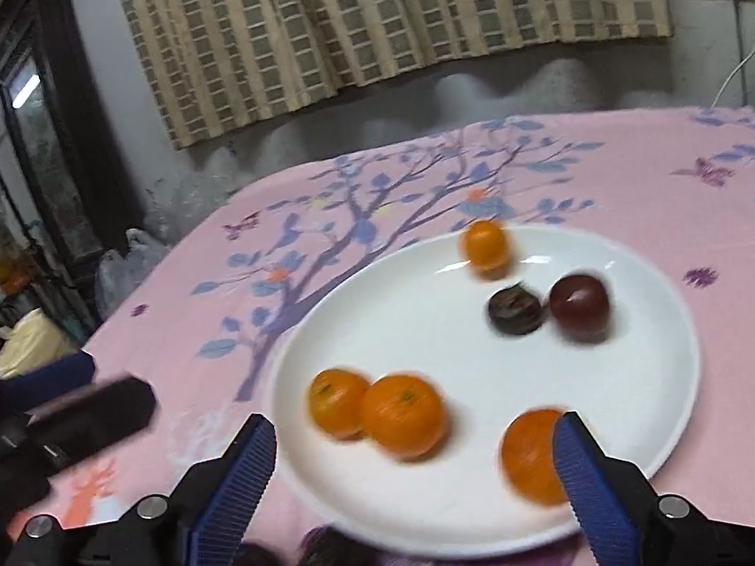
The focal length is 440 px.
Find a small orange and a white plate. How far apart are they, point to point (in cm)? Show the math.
Small orange: at (485, 246), depth ≈ 31.1 cm
White plate: at (384, 319), depth ≈ 32.5 cm
Gap in the image plane ≈ 9.1 cm
Depth gap = 32.5 - 31.1 = 1.4 cm
Straight-line distance = sqrt(gap in the image plane^2 + depth gap^2) = sqrt(9.1^2 + 1.4^2) = 9.2 cm
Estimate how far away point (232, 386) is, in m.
0.33
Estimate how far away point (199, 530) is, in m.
0.07
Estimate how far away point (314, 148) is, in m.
1.17
